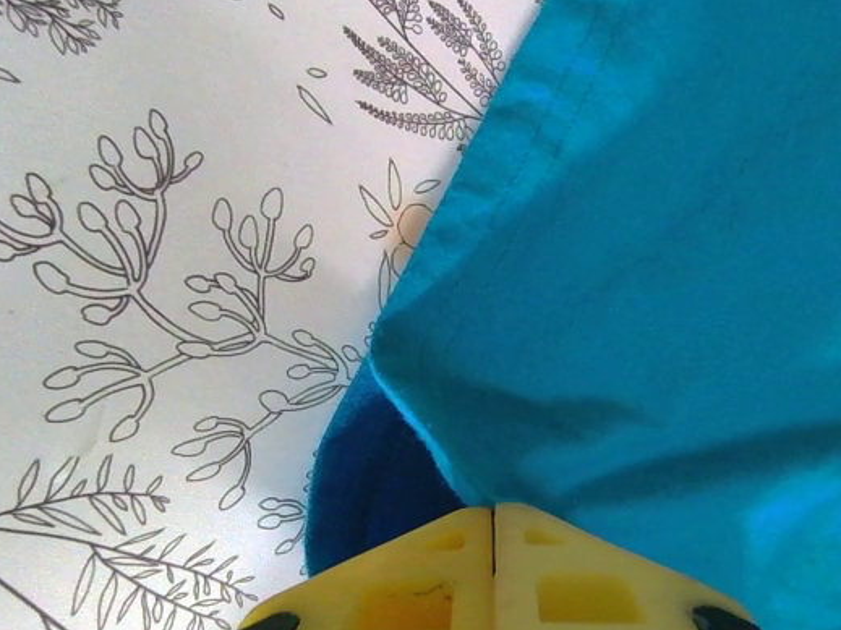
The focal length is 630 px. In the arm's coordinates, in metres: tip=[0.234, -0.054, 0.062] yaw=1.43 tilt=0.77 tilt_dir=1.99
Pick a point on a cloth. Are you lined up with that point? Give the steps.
Cloth: pixel (684, 323)
Spot straight below the gripper: (347, 463)
Error right in the picture ~ 0.107 m
Error up in the picture ~ 0.022 m
Picture right, in the arm's axes = (cos(yaw), sin(yaw)) = (cos(1.43), sin(1.43)) = (0.140, 0.990)
Picture up, in the arm's axes = (-sin(yaw), cos(yaw)) = (-0.990, 0.140)
Move = error right * picture right + error up * picture up = 0.107 * (0.140, 0.990) + 0.022 * (-0.990, 0.140) = (-0.007, 0.109) m
Goal = tip + move = (0.234, -0.054) + (-0.007, 0.109) = (0.227, 0.055) m
Distance to move = sqrt((-0.007)**2 + 0.109**2) = 0.109 m
Lined up (within 0.02 m)? 0.109 >= 0.02, so no
